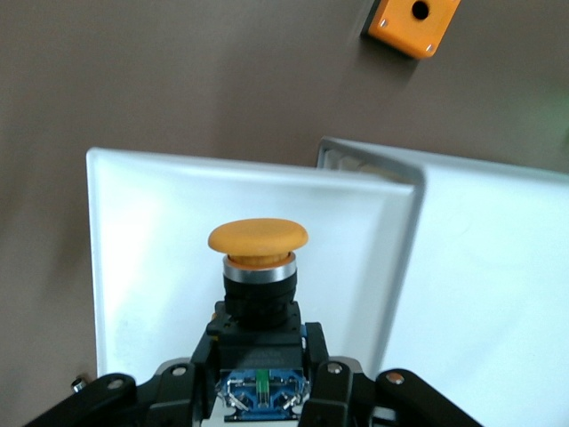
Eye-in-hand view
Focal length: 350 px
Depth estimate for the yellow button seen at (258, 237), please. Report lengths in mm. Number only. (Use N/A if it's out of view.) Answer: 136
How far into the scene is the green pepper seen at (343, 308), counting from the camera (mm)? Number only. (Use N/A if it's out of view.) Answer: N/A
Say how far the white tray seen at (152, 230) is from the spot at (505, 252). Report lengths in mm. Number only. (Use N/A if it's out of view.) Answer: 251
